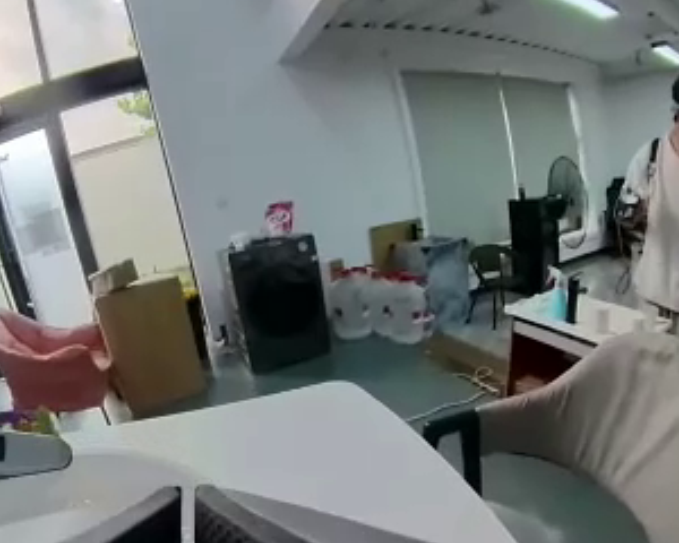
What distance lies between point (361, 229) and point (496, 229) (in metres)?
1.873

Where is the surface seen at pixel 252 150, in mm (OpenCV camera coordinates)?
(-691, -1062, 2894)

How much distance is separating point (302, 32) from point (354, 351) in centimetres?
245.0

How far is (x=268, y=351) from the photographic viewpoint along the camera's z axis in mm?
2235

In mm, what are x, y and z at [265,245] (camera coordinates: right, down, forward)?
(-449, -170, 2156)

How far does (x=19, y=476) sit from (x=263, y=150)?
3.072m

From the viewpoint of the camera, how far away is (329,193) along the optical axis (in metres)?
3.243

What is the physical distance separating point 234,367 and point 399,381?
3.765ft

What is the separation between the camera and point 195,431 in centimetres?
46.2

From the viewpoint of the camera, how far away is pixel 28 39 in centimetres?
209.7

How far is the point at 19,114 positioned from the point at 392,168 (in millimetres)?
3611

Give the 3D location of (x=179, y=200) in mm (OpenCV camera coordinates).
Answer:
(-1309, -652, 2714)

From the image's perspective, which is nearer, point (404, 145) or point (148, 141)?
point (148, 141)

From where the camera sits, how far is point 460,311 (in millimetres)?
3392

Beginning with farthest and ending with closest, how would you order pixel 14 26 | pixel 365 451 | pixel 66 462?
pixel 14 26
pixel 365 451
pixel 66 462

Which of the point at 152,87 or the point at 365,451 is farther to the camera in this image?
the point at 152,87

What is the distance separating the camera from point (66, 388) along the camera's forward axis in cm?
129.1

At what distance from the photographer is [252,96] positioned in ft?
9.343

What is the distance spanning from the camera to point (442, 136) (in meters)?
3.822

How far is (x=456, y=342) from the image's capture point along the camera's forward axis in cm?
275.8

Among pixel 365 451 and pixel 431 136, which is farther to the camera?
pixel 431 136

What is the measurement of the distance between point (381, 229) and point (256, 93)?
1.691 meters

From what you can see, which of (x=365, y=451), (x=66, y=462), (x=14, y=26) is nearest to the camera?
(x=66, y=462)
